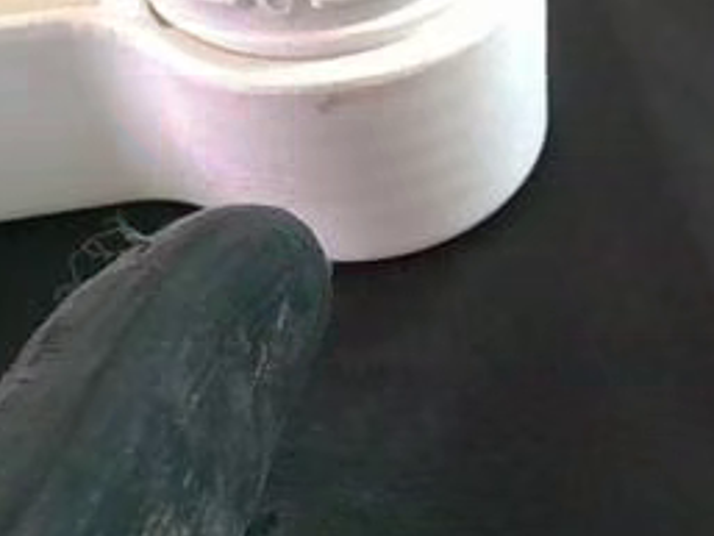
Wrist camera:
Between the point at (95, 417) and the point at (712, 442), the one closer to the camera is the point at (95, 417).
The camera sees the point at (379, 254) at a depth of 168 millimetres.
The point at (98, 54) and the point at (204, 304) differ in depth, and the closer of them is the point at (204, 304).
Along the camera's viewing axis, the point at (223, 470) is 78 millimetres out.
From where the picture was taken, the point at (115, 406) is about 71 millimetres away.
